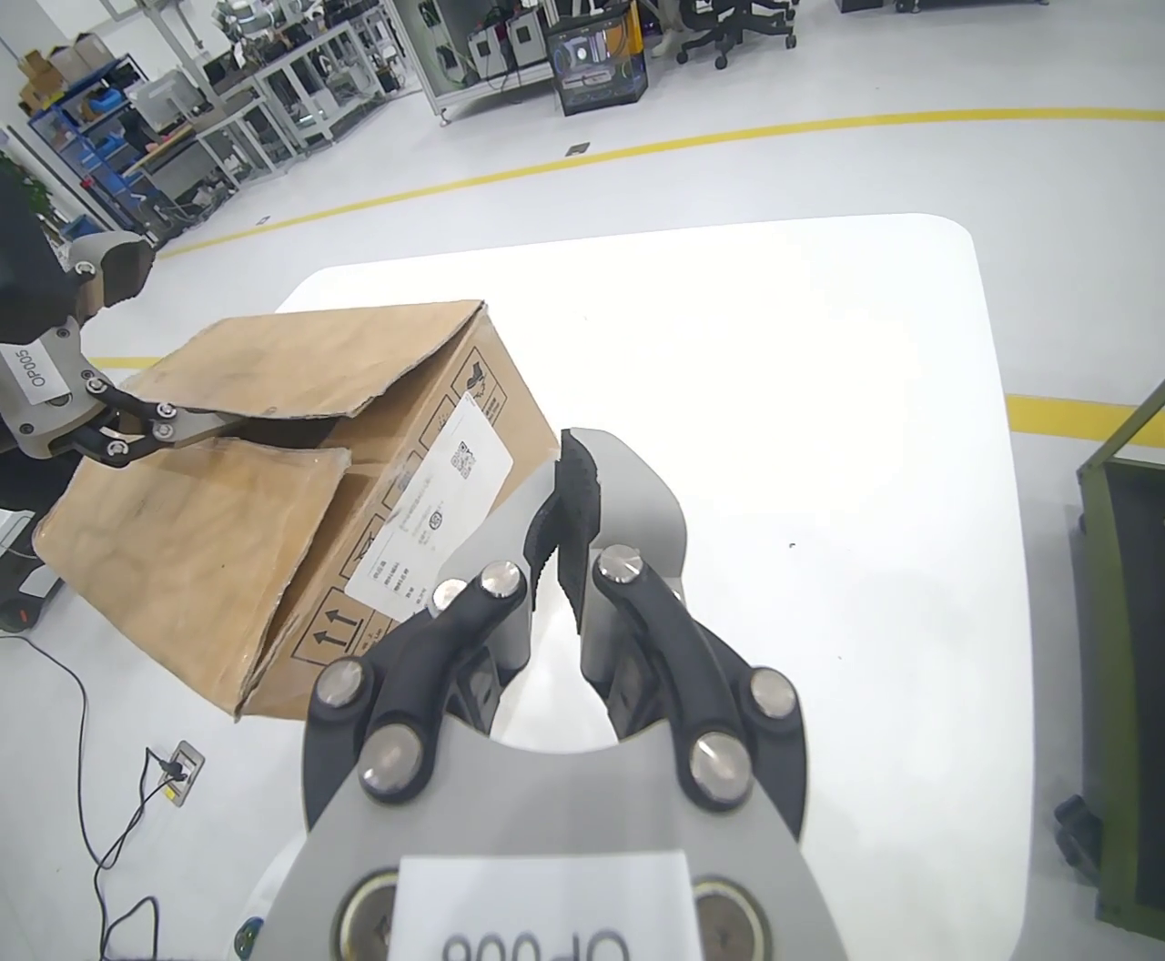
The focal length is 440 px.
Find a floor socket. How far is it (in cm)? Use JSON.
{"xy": [181, 755], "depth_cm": 103.0}
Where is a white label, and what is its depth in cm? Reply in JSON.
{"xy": [426, 510], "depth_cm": 25.1}
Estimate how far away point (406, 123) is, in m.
3.558
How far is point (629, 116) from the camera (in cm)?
226.0
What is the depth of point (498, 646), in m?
0.082
